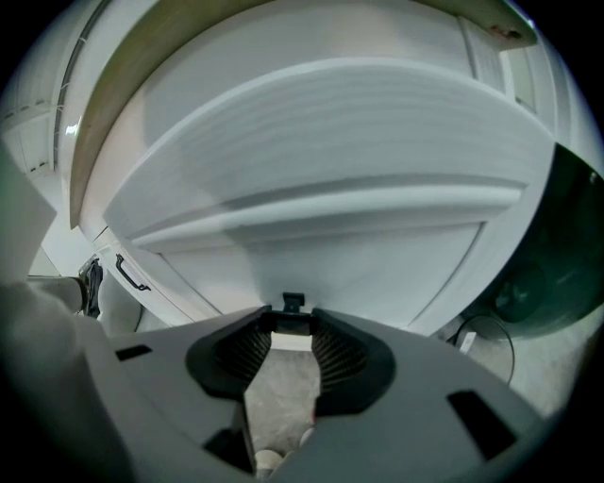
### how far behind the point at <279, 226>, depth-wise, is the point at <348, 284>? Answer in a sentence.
The point at <348, 284> sits deeper in the scene than the point at <279, 226>, by 0.025 m.

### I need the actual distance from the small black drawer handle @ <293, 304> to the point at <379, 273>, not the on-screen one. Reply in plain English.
Straight-line distance, the small black drawer handle @ <293, 304> to the point at <379, 273>: 0.066 m.

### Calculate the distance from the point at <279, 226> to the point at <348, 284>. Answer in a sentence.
The distance separating the point at <279, 226> and the point at <348, 284> is roughly 0.063 m.

